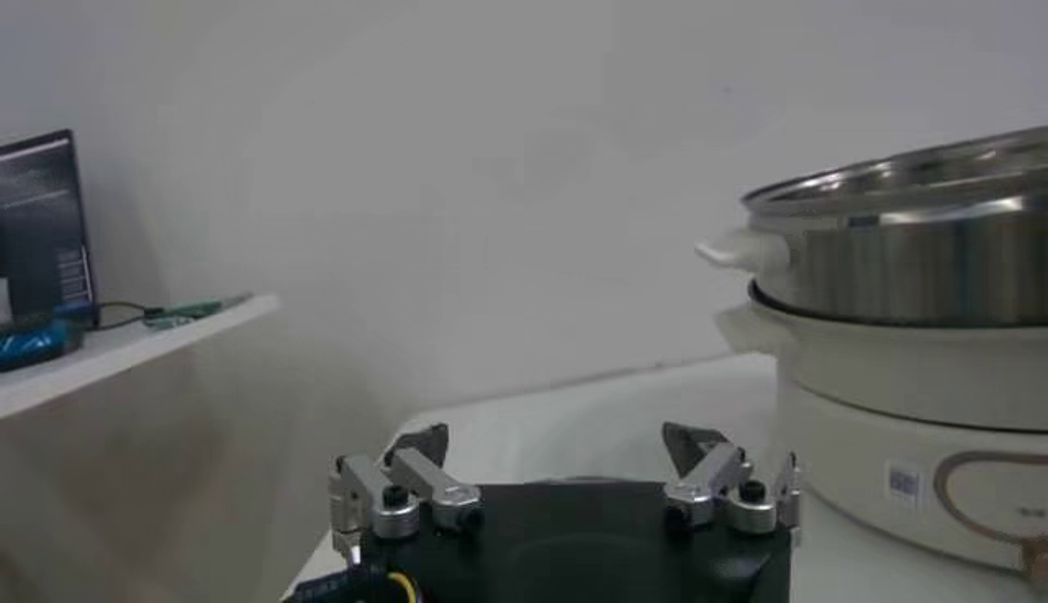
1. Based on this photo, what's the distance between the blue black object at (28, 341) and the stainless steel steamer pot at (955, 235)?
25.2 in
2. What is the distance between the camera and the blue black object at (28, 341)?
17.1 in
